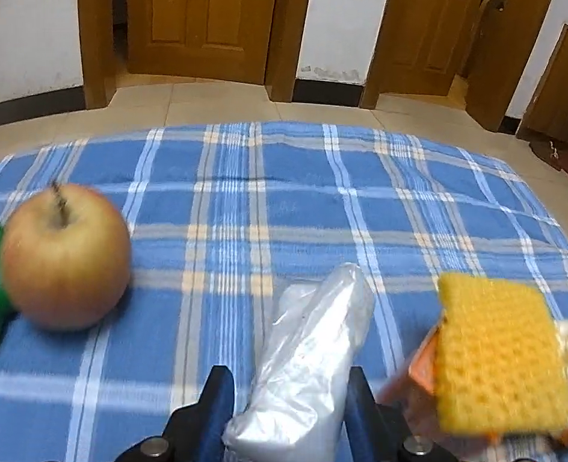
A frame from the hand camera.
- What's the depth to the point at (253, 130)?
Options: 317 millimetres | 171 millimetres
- 317 millimetres
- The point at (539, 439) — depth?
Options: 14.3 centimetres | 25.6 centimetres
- 14.3 centimetres
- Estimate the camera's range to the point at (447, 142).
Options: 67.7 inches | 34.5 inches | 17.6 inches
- 67.7 inches
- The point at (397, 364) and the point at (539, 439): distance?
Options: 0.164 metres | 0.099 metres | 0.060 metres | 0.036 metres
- 0.099 metres
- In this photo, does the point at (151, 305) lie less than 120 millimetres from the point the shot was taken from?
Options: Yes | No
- No
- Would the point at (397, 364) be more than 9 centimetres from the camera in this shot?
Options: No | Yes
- Yes
